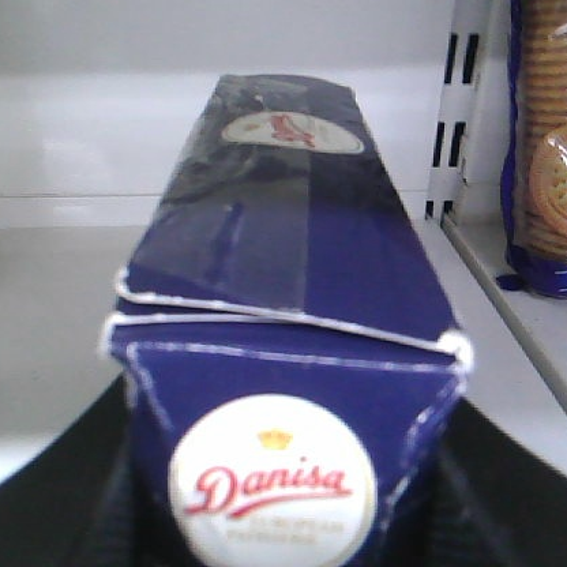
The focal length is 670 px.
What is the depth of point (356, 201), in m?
0.110
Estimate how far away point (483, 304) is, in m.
0.319
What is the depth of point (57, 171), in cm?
38.1
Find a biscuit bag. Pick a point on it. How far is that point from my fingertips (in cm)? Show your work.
Where the fingertips would meet: pixel (270, 389), depth: about 12.0 cm
Biscuit bag: pixel (285, 335), depth: about 7.6 cm
Forward = object depth - fingertip depth = 7.6 - 12.0 = -4.4 cm
Right of the fingertips: about 0.2 cm
Down from the fingertips: about -1.7 cm
Straight-line distance = sqrt(forward^2 + right^2 + down^2) = sqrt((-4.4)^2 + 0.2^2 + (-1.7)^2) = 4.7 cm
